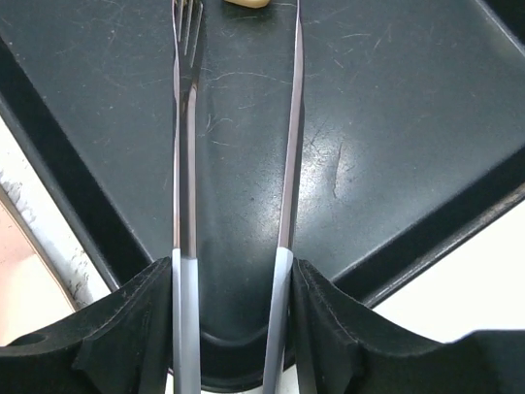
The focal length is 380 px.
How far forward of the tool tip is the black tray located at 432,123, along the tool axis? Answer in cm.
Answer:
About 7.3 centimetres.
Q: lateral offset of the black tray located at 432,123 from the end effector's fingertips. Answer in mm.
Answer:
Probably 96 millimetres right.
